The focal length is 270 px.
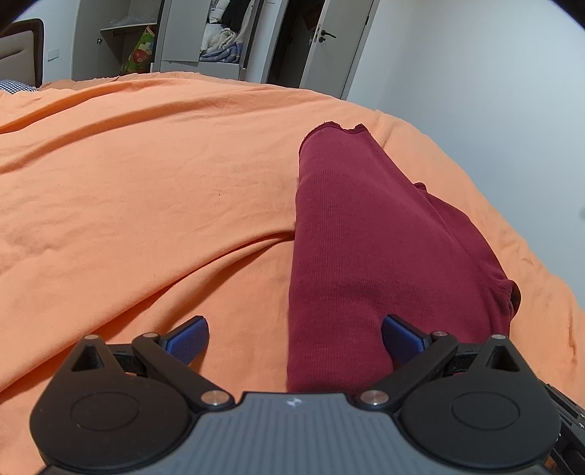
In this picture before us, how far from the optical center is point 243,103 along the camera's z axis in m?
0.46

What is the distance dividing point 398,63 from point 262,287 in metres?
2.81

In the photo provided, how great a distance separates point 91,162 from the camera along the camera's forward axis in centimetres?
23.3

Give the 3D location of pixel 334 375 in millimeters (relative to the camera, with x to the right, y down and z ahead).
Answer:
(17, 55, 112)

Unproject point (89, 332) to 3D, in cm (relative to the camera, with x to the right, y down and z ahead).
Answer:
(-12.6, 4.9, 12.5)

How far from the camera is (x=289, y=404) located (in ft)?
0.20

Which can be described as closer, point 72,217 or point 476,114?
point 72,217

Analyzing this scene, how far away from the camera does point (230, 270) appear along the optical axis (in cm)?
18.7

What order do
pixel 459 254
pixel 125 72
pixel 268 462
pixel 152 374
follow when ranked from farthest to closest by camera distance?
1. pixel 125 72
2. pixel 459 254
3. pixel 152 374
4. pixel 268 462

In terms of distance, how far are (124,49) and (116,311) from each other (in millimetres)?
3556

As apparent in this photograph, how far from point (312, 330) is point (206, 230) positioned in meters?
0.12

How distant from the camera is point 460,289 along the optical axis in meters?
0.17

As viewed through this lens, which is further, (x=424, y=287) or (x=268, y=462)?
(x=424, y=287)

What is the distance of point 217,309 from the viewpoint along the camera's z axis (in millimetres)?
165

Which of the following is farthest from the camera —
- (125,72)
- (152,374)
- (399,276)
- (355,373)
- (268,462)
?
(125,72)

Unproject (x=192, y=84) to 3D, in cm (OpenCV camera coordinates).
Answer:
(-25.0, -40.4, 53.1)

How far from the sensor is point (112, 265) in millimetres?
163

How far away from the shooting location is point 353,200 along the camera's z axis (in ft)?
0.58

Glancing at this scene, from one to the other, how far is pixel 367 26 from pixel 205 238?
112.32 inches

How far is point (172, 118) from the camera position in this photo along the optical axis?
363mm

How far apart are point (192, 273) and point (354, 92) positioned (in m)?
2.85

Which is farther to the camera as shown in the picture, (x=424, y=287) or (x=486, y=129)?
(x=486, y=129)

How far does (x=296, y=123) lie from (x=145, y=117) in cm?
26.7
